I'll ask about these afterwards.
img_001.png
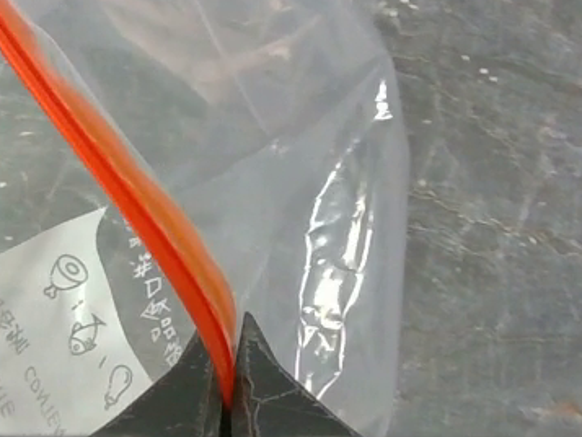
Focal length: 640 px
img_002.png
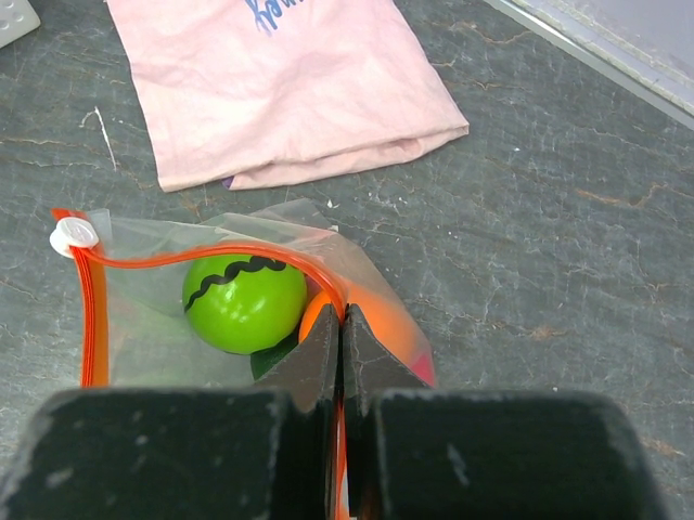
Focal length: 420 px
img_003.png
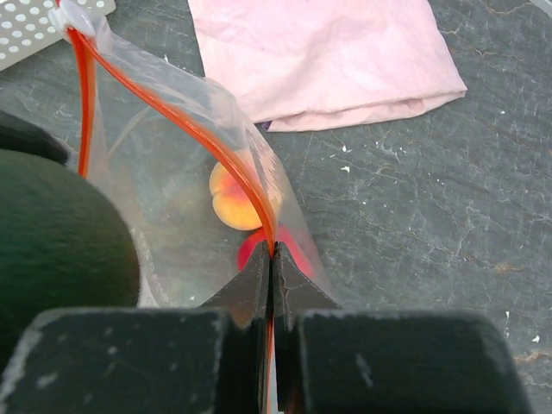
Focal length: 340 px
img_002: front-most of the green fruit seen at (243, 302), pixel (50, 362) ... the green fruit seen at (243, 302)
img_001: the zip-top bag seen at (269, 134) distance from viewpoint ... 0.330 m
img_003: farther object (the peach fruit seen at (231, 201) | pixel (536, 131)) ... pixel (536, 131)
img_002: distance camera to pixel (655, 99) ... 0.516 m
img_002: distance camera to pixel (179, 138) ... 0.396 m
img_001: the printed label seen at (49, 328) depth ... 0.293 m
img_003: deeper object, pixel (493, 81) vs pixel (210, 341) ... pixel (493, 81)
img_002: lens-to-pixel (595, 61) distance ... 0.514 m
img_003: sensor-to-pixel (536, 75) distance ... 0.445 m
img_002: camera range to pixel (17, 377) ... 0.337 m
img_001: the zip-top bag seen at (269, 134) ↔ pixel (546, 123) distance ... 0.168 m
